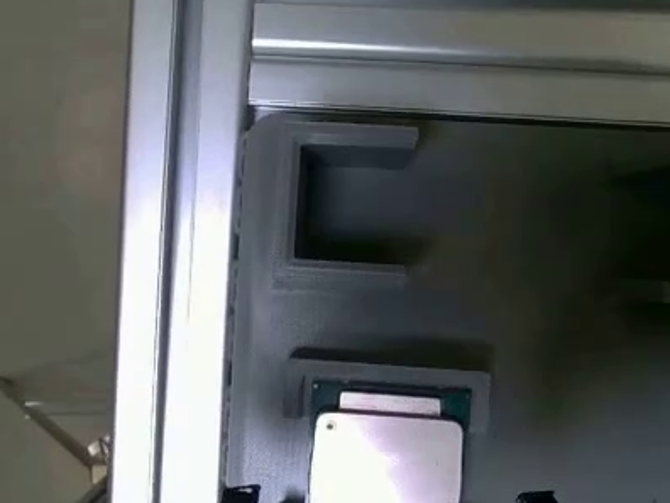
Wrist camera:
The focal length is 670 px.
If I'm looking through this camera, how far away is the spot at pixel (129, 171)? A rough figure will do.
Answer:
20 cm
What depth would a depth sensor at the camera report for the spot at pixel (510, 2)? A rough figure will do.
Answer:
20 cm
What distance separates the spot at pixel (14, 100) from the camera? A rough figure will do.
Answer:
98 cm
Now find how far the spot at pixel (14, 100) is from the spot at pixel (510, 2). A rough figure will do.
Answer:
95 cm
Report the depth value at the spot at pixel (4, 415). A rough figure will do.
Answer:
97 cm
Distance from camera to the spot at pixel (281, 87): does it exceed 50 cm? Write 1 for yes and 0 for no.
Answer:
0
